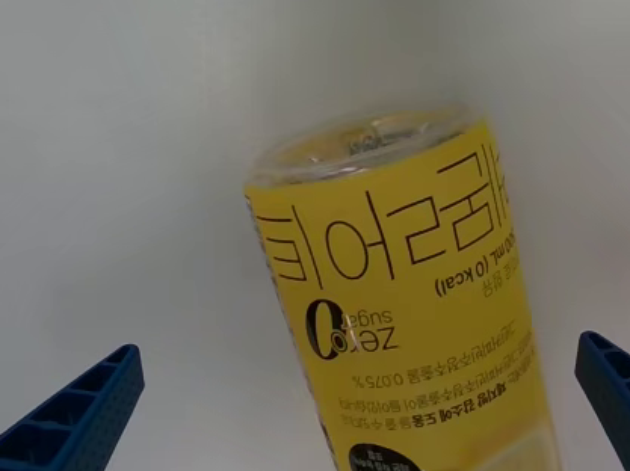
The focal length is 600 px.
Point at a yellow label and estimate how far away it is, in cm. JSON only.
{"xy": [411, 322], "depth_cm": 12.7}
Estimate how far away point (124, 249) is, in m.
0.173
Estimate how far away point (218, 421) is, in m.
0.191
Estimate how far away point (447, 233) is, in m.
0.124
